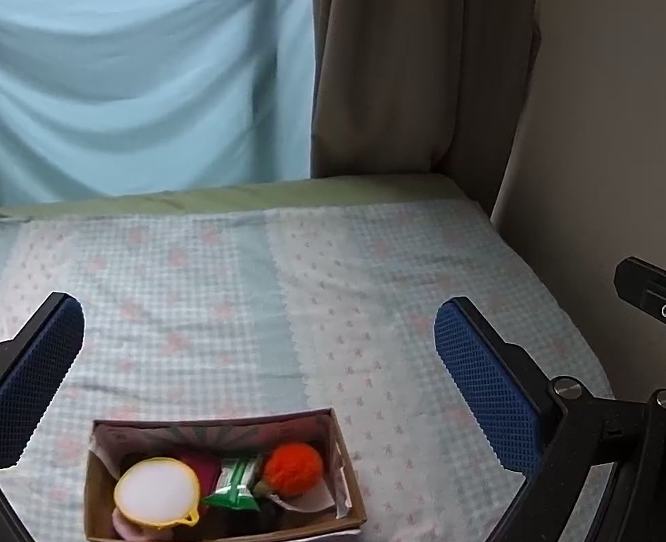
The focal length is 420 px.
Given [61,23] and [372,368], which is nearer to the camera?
[372,368]

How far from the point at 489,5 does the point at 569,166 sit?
1.412 ft

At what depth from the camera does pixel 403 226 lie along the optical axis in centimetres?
93.9

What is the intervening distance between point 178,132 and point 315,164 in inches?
15.70

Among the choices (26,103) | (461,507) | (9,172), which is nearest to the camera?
(461,507)

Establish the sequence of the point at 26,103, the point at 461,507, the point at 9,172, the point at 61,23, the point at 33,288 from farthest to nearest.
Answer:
1. the point at 9,172
2. the point at 26,103
3. the point at 61,23
4. the point at 33,288
5. the point at 461,507

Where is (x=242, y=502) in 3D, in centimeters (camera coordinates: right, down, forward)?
(-9.6, 29.2, 45.5)

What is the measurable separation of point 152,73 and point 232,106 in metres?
0.245

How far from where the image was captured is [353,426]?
616 millimetres

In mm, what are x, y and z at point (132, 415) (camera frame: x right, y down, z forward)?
(-293, 238, 571)

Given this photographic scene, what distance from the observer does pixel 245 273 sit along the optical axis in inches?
31.73

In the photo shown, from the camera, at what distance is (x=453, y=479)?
1.818ft

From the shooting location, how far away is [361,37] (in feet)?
2.700

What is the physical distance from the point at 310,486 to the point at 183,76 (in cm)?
98.7

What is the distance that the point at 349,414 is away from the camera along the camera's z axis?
63.0 centimetres

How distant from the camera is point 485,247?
909 millimetres

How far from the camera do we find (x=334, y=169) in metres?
1.089

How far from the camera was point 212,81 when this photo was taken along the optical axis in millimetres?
998

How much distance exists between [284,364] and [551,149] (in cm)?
80.5

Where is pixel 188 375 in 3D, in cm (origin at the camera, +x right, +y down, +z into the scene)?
(-22.5, 17.7, 64.0)

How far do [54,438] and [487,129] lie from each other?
1179 millimetres

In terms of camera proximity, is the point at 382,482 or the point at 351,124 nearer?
the point at 382,482

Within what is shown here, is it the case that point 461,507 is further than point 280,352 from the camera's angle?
No
